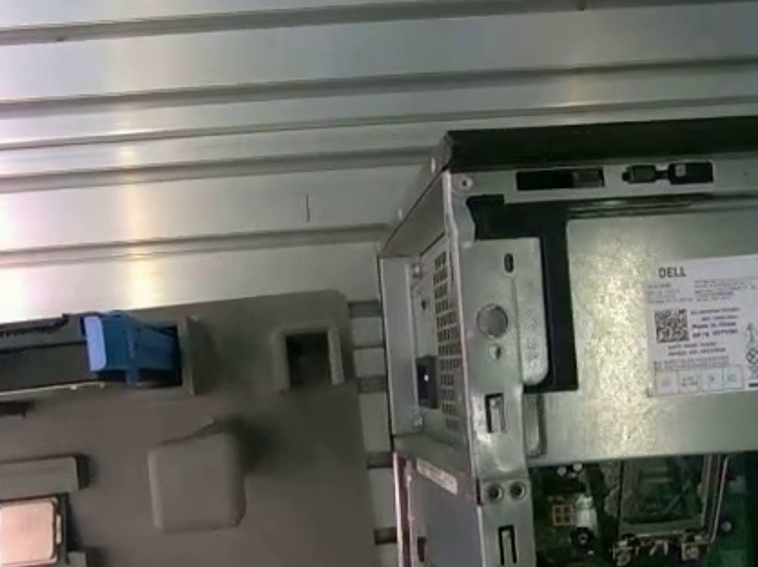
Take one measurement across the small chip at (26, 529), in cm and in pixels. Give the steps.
Real size ≈ 3.3 cm
Endpoints: (23, 500), (31, 566)
Apparent size = √((31 − 23)² + (566 − 500)²) = 66 px
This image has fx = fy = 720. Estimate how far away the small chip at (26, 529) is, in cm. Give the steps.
Depth = focal length × real size ÷ apparent size = 720 × 3.3 ÷ 66 = 36.0 cm
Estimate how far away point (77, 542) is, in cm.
36.4
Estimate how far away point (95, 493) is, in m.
0.365
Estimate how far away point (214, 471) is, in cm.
23.0
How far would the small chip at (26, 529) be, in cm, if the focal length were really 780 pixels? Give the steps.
Depth = focal length × real size ÷ apparent size = 780 × 3.3 ÷ 66 = 39.0 cm
